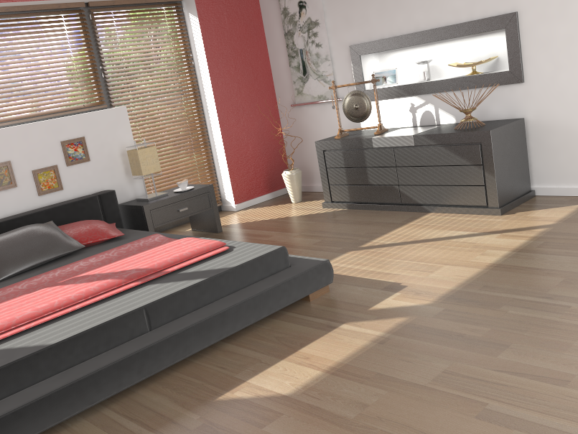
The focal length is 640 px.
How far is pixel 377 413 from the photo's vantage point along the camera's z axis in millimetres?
2282

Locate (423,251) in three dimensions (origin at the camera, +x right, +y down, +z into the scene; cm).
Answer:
(85, 21, 402)

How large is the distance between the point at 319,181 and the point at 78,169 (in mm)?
2458

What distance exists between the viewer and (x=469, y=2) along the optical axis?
4839 millimetres

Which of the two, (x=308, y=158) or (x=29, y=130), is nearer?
(x=29, y=130)

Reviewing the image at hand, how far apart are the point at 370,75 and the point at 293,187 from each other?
1.27 metres

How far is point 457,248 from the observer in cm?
396

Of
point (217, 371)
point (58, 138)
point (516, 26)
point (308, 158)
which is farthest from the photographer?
point (308, 158)

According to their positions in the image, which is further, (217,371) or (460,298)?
(460,298)

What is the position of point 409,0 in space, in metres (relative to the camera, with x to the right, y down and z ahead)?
(0.99, -1.77, 5.20)

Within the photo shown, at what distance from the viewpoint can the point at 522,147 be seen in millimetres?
4714

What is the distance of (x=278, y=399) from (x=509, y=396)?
86cm

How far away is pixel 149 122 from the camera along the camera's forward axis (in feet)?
19.1

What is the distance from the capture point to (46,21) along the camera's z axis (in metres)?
5.15

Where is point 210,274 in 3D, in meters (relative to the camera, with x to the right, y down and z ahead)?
(-0.40, 0.29, 3.25)

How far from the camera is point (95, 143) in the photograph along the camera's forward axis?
204 inches

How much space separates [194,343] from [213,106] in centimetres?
360

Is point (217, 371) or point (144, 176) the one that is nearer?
point (217, 371)

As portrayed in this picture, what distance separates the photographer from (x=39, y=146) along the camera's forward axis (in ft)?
16.0

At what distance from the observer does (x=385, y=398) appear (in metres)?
2.37

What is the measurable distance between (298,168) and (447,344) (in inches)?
143

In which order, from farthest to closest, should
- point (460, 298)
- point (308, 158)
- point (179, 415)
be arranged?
point (308, 158), point (460, 298), point (179, 415)

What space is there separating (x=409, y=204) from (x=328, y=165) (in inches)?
34.0
